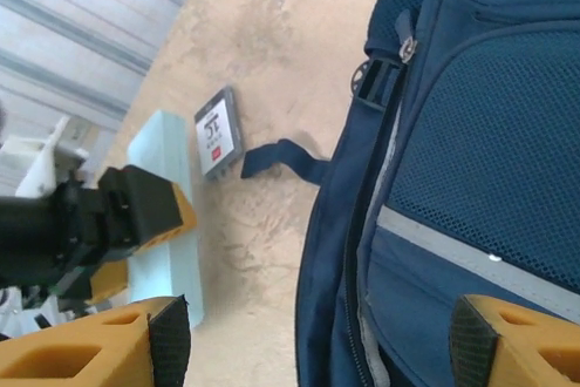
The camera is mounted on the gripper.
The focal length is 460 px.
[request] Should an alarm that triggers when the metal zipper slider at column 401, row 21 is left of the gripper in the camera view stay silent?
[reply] yes
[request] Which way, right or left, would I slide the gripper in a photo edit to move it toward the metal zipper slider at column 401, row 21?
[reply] right
